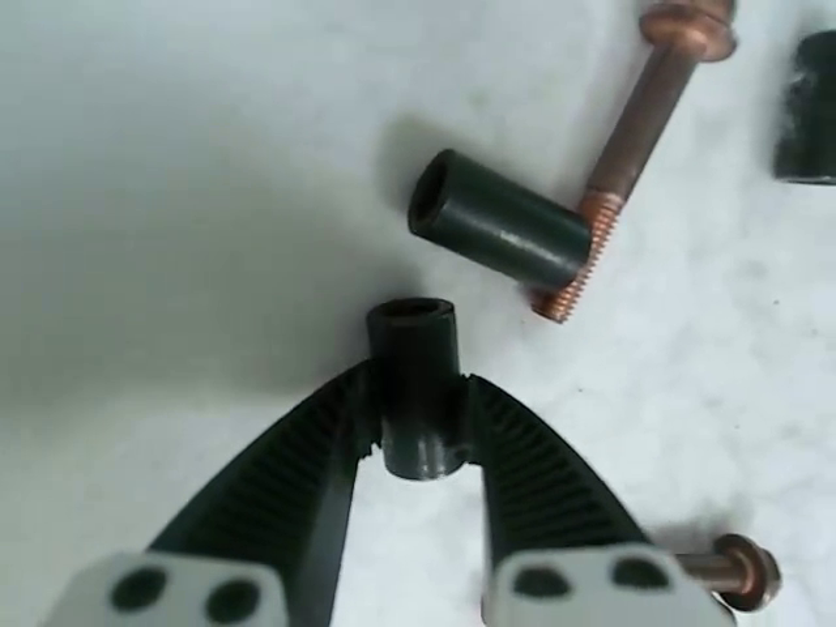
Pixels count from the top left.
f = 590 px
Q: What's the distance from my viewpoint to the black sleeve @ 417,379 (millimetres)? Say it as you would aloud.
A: One hundred twenty-one millimetres
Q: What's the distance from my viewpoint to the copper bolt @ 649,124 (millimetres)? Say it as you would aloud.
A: One hundred thirty-seven millimetres
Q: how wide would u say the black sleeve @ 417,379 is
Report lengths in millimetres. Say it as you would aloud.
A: Eighteen millimetres
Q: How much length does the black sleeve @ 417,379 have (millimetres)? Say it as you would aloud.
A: Forty millimetres
